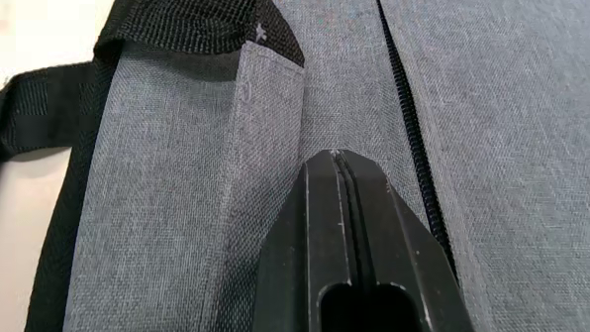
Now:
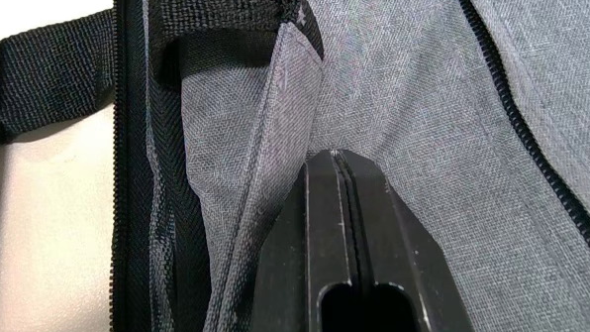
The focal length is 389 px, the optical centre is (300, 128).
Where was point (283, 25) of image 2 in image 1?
moved
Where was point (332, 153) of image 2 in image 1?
on the gripper
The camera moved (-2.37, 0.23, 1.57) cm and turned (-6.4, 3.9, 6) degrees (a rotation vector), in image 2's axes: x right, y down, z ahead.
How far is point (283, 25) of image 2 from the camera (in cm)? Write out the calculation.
Match in image 1: it moved, so can't triangulate
Depth ~ 9.5 cm
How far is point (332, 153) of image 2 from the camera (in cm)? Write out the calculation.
Match in image 1: it moves with the camera, so can't triangulate
Depth ~ 8.5 cm
